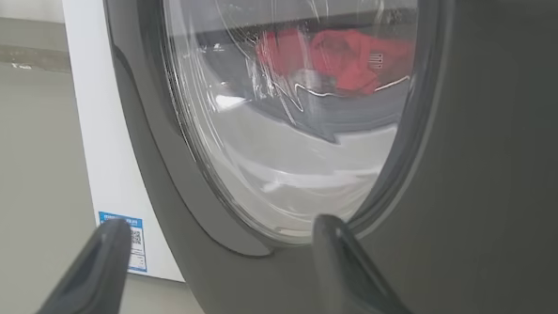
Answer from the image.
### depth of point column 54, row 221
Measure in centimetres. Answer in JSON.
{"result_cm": 74.3}

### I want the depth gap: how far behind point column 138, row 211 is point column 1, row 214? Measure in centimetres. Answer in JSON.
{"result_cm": 10.2}

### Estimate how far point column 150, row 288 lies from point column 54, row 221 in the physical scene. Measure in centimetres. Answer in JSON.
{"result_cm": 21.7}

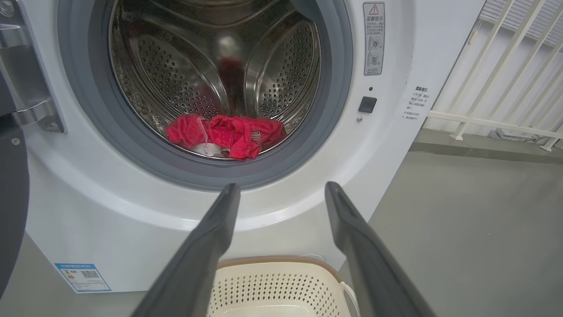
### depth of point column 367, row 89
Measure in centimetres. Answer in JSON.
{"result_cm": 30.1}

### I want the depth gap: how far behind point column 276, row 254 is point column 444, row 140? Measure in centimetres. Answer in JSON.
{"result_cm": 100.7}

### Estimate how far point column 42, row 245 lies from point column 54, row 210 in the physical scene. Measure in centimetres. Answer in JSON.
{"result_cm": 9.5}

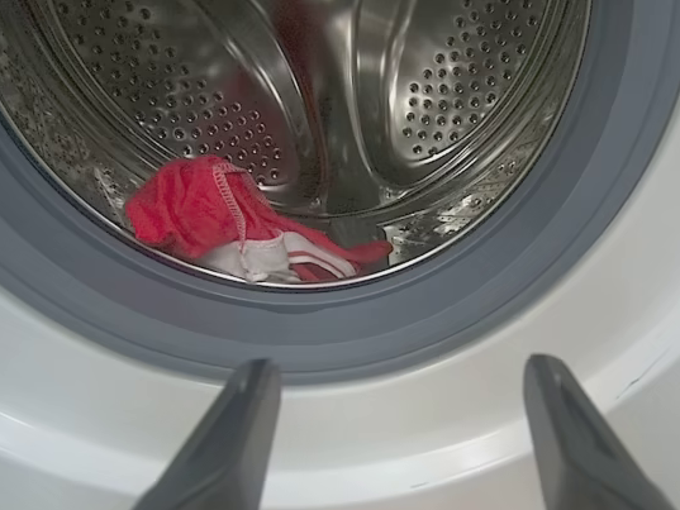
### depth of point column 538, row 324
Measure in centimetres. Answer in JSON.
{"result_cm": 32.2}

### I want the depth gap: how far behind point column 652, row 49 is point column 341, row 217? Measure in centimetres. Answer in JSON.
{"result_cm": 14.0}

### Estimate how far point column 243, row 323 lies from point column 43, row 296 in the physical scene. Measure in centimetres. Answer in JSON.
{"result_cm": 10.0}

